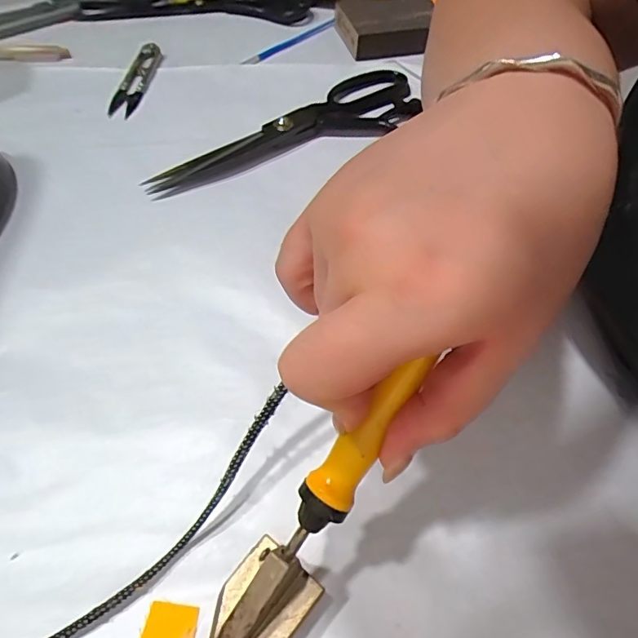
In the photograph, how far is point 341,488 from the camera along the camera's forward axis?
177 mm

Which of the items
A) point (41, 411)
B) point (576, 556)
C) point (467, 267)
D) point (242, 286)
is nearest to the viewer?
point (467, 267)

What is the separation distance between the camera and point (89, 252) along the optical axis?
1.041 feet

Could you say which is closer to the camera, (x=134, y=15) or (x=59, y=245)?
(x=59, y=245)

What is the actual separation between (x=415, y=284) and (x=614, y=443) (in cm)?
19.7

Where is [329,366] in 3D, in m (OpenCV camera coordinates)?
(0.003, 0.014, 0.133)

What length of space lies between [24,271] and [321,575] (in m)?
0.260

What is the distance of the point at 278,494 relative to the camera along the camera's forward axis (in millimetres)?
236

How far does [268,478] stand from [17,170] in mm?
307

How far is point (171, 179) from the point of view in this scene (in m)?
0.341

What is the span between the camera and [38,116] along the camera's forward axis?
38.1 cm

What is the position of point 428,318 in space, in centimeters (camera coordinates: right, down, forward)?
(2.9, 0.0, 12.5)

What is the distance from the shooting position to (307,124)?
0.380 m

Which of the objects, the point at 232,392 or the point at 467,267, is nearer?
the point at 467,267

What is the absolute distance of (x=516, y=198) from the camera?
0.134m

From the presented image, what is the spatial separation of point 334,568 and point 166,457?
0.326 feet

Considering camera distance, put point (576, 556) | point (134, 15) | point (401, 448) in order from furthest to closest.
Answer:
point (134, 15), point (576, 556), point (401, 448)

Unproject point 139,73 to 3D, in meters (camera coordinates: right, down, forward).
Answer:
(-0.164, -0.225, 0.430)

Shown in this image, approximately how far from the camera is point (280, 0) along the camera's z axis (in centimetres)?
49.1

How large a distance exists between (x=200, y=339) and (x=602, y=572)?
238 mm

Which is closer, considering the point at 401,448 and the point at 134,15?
the point at 401,448

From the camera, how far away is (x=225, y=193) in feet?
1.154

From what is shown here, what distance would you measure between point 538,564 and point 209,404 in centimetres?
18.2
